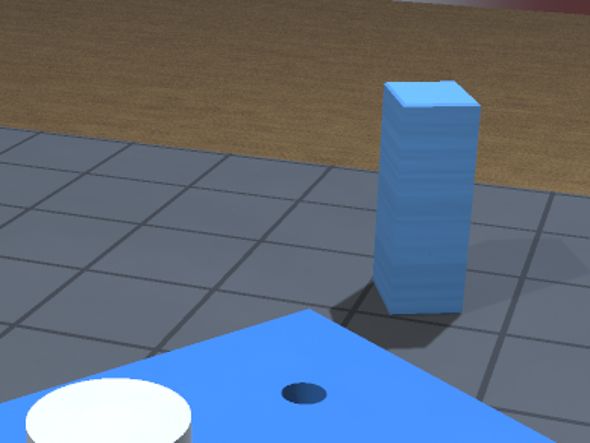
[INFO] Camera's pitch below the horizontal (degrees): 20 degrees
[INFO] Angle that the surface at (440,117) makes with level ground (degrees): 90 degrees
